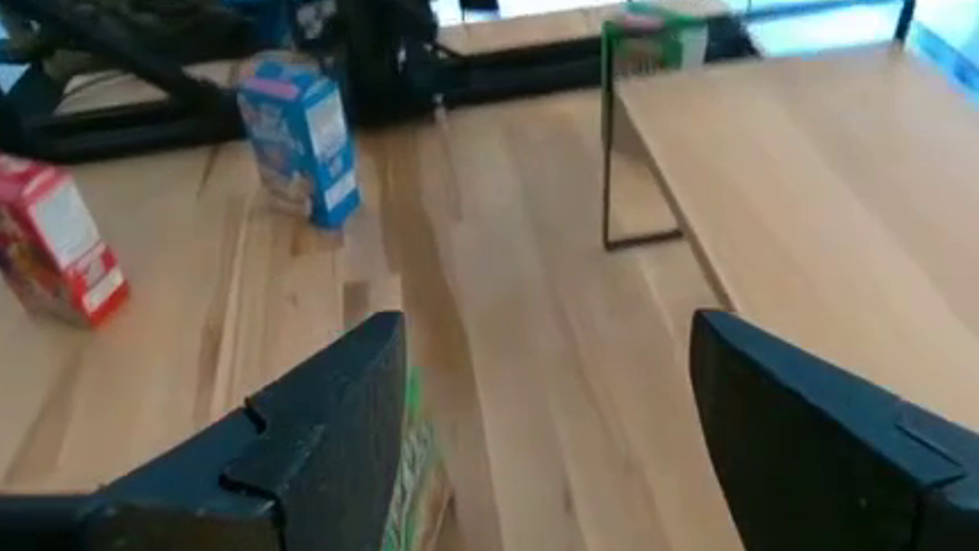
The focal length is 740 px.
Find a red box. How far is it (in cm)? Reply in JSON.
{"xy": [14, 196], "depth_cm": 47.7}
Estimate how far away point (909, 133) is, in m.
0.413
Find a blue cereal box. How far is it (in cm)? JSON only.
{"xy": [288, 99], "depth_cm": 54.5}
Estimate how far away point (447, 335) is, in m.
0.521
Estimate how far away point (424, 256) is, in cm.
58.4
